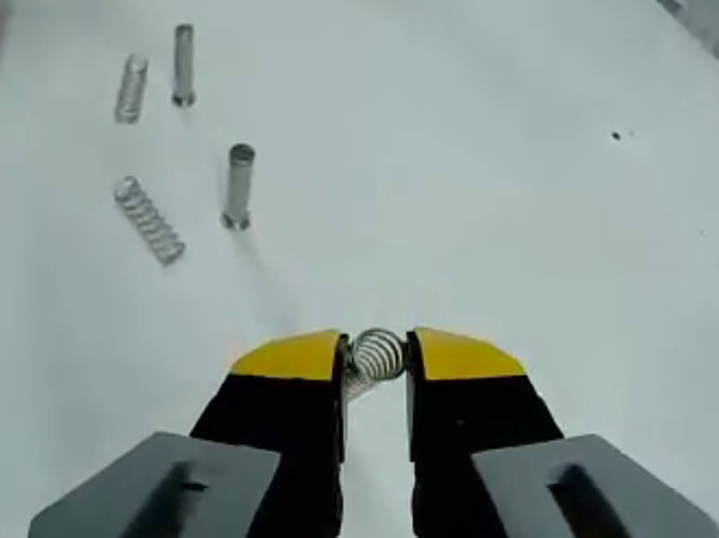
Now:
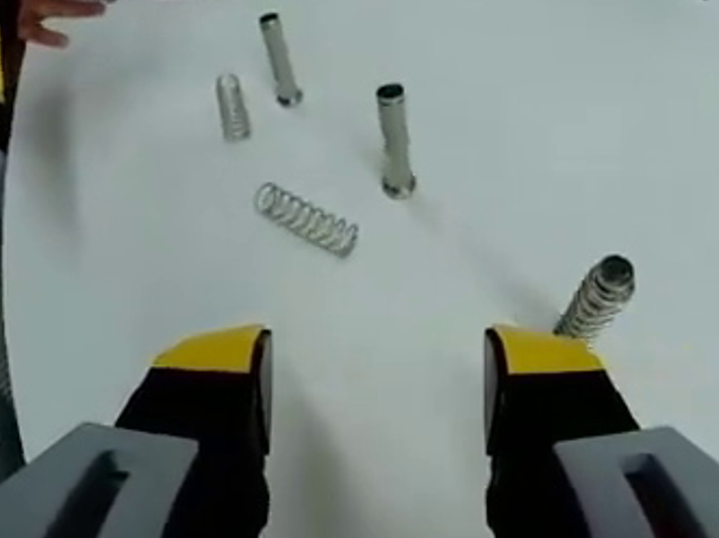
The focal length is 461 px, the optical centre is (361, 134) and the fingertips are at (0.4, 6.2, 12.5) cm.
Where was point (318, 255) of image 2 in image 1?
[149, 257]
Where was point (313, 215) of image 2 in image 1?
[155, 221]
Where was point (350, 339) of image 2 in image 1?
[149, 336]
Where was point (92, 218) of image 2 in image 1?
out of view
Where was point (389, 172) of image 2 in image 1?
[229, 208]
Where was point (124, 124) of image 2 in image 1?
[45, 61]
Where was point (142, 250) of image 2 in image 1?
[18, 195]
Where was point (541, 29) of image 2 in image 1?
[440, 114]
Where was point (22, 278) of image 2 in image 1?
out of view
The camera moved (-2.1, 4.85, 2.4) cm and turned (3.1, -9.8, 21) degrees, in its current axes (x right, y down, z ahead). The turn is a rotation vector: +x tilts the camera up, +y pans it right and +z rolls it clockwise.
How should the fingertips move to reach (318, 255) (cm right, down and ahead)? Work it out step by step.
Same point in image 1: (149, 257)
Lens distortion: too large to triangulate
Estimated depth ≈ 19.6 cm
Right of the camera ≈ -1.9 cm
Down from the camera ≈ 5.3 cm
From the fingertips = (right, down, depth) - fingertips = (-1.9, 5.3, 19.6) - (0.4, 6.2, 12.5) = (-2.3, -0.9, 7.1) cm
Between the fingers? no
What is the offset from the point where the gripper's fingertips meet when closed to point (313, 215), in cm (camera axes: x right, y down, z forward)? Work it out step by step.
Same point in image 1: (155, 221)
Lens distortion: too large to triangulate
Estimated depth ≈ 20.9 cm
Right of the camera = (x - centre x) · depth / focal length = (313 - 361) · 20.9 / 461 = -2.2 cm
Down from the camera = (y - centre y) · depth / focal length = (215 - 134) · 20.9 / 461 = 3.7 cm
From the fingertips = (right, down, depth) - fingertips = (-2.2, 3.7, 20.9) - (0.4, 6.2, 12.5) = (-2.6, -2.5, 8.4) cm
Between the fingers? no
